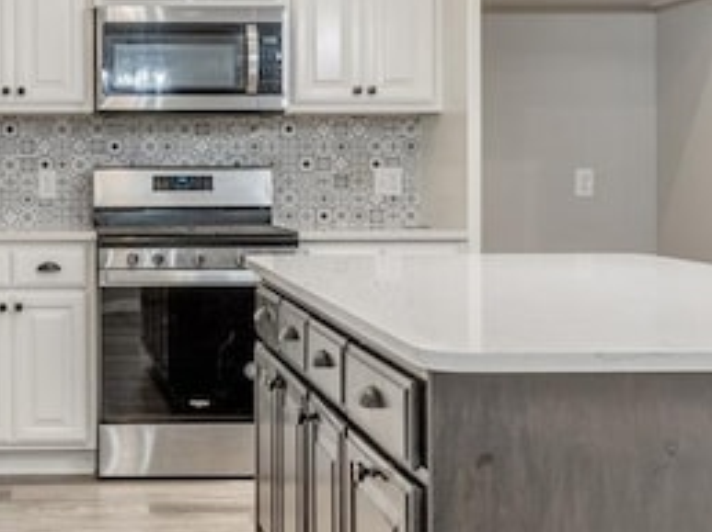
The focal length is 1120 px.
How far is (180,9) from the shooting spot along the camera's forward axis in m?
4.28

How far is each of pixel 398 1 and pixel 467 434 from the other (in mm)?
3093

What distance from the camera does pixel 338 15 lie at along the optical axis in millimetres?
4500

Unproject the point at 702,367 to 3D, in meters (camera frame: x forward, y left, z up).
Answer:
(1.71, -0.49, -0.14)

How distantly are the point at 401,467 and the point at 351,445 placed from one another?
1.06 ft

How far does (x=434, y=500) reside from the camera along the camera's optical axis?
5.74 ft

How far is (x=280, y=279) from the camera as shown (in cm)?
273

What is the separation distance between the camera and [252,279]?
4187mm

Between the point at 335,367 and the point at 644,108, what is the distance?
10.9 ft

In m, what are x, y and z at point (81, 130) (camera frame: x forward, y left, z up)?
(4.63, 1.17, 0.57)

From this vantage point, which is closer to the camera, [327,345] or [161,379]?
[327,345]

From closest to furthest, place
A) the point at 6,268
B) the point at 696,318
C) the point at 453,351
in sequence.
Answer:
the point at 453,351
the point at 696,318
the point at 6,268

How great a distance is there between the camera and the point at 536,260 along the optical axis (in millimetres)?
3058

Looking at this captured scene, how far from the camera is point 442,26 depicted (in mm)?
4578

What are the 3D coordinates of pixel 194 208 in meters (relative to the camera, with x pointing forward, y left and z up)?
(4.72, 0.69, 0.25)

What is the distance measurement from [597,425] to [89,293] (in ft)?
9.07

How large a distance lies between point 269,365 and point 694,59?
8.96ft

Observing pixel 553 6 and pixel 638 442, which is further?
pixel 553 6

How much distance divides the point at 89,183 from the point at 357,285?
8.13ft

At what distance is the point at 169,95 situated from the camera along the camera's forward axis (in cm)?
432

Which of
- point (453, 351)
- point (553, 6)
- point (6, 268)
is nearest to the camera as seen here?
point (453, 351)

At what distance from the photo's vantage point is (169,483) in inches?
165

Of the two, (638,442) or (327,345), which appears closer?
(638,442)
